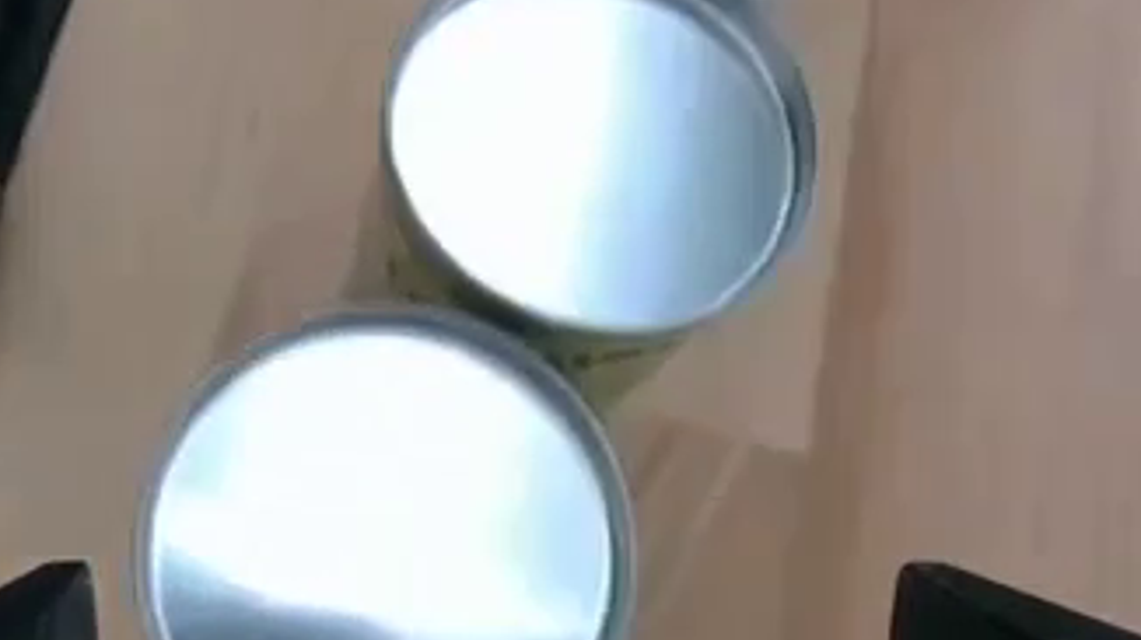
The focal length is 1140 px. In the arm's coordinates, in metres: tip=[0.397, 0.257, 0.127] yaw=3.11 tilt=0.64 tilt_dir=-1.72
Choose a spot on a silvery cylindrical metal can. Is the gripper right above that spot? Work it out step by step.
Silvery cylindrical metal can: pixel (596, 103)
Going straight down, the gripper lands at: (462, 635)
Error right in the image ≈ 0.022 m
Error up in the image ≈ 0.079 m
Image right, in the arm's axes = (cos(yaw), sin(yaw)) = (cos(3.11), sin(3.11)) = (-1.000, 0.032)
Image up, in the arm's axes = (-sin(yaw), cos(yaw)) = (-0.032, -1.000)
Move = error right * image right + error up * image up = 0.022 * (-1.000, 0.032) + 0.079 * (-0.032, -1.000) = (-0.025, -0.078) m
New position = tip + move = (0.397, 0.257) + (-0.025, -0.078) = (0.372, 0.179) m
Length of the move = sqrt((-0.025)^2 + (-0.078)^2) = 0.082 m
Lined up (within 0.02 m)? 0.082 >= 0.02, so no
